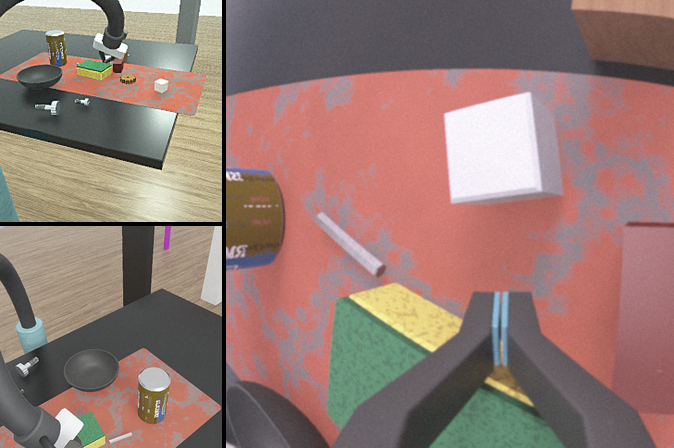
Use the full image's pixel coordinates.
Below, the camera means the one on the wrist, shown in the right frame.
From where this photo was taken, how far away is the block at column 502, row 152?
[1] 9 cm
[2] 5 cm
[1] 9 cm
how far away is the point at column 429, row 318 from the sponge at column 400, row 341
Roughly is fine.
2 cm
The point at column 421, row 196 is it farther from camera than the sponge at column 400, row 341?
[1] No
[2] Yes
[2] Yes
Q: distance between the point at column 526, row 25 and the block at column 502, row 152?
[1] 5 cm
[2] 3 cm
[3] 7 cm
[3] 7 cm
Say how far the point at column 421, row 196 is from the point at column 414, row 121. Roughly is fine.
3 cm
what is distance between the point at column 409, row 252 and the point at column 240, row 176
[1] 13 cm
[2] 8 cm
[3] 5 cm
[1] 13 cm
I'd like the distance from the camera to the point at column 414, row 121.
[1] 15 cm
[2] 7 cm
[1] 15 cm
